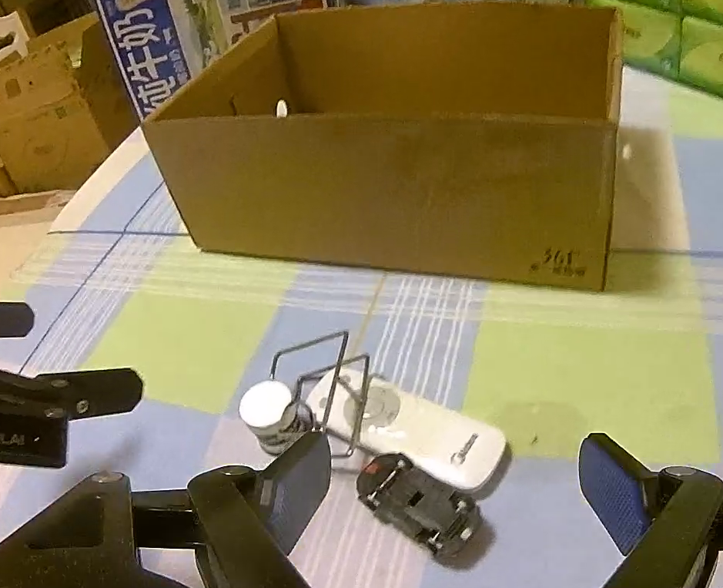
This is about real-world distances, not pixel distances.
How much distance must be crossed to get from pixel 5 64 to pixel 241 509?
1.564 m

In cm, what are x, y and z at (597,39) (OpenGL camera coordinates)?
(19.1, 21.7, -42.2)

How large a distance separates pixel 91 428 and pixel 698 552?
1.281 feet

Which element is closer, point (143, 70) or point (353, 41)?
point (353, 41)

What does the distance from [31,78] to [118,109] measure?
247 mm

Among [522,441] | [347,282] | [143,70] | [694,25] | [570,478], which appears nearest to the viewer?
[570,478]

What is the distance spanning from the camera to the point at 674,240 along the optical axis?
0.378 meters

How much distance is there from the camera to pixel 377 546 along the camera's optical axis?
0.269 m

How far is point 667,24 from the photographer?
50.5 centimetres

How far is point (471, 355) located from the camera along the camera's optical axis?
34.6 cm

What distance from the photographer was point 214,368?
385 mm

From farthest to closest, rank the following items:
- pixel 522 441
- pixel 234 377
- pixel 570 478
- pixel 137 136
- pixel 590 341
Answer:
pixel 137 136, pixel 234 377, pixel 590 341, pixel 522 441, pixel 570 478

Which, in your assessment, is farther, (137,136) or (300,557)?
(137,136)

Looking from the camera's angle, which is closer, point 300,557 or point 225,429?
point 300,557

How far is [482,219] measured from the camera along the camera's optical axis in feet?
1.149

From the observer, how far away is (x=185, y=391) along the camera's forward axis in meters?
0.375

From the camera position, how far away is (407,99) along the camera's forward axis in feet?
1.788

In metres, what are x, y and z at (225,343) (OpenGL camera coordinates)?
(-0.098, -0.034, -0.402)

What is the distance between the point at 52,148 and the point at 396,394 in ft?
4.267

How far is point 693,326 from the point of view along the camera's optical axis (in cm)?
32.0

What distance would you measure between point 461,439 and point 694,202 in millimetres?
286

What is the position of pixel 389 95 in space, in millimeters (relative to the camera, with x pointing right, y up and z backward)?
(24, 196, -549)

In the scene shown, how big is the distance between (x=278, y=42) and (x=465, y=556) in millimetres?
494
